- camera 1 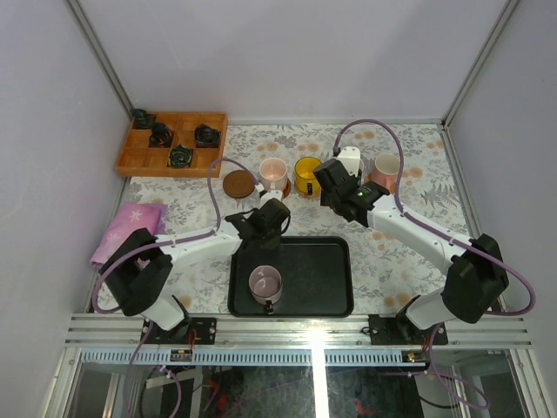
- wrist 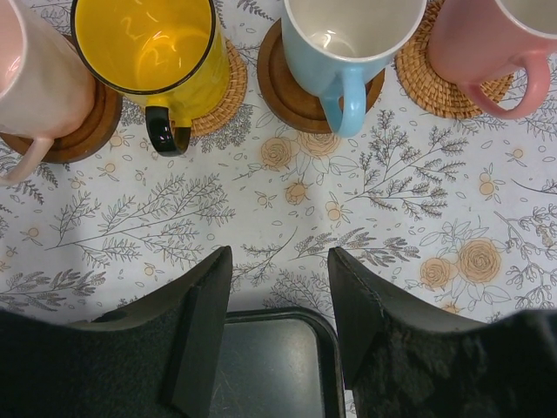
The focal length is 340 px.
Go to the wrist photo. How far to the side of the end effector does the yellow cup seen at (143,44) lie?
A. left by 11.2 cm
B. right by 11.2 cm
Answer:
A
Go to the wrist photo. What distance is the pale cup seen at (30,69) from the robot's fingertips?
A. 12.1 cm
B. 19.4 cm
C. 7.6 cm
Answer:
B
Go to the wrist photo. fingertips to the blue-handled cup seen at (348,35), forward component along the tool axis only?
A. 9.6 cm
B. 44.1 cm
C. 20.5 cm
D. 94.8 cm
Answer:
C
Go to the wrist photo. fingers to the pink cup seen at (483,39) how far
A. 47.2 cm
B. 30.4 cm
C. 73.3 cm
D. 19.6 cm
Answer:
D
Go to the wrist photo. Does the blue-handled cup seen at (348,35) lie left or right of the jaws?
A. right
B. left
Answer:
A
